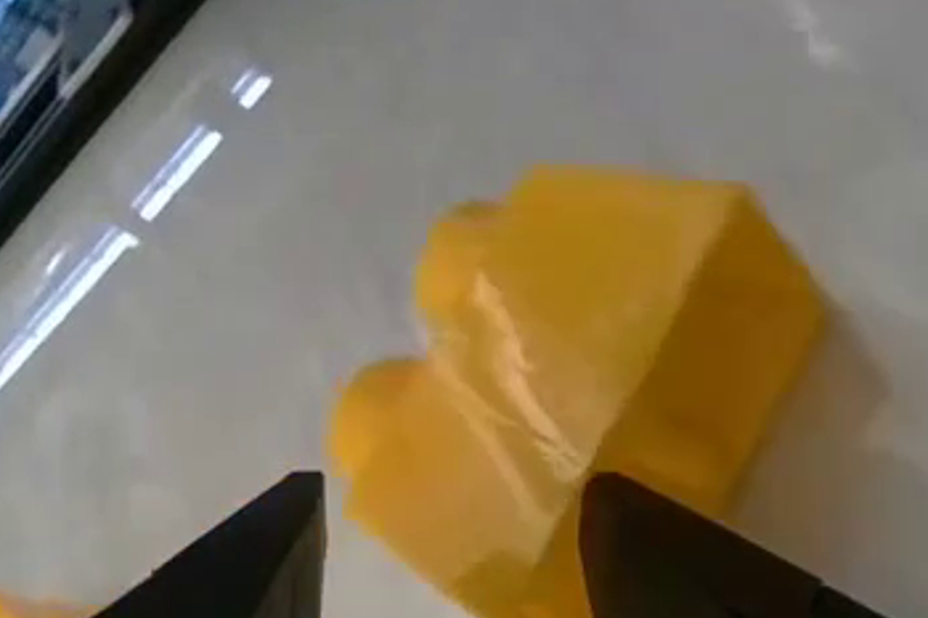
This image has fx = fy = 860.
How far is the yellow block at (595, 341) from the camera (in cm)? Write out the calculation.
True span: about 6.3 cm
Edges: (453, 597), (684, 182)
Span in pixels = sqrt((684 - 453)^2 + (597 - 182)^2) = 475 px
Distance = focal length * true span / span in pixels = 860 * 6.3 / 475 = 11.4 cm
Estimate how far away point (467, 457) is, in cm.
11.9
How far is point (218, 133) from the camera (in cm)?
29.7
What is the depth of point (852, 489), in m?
0.11
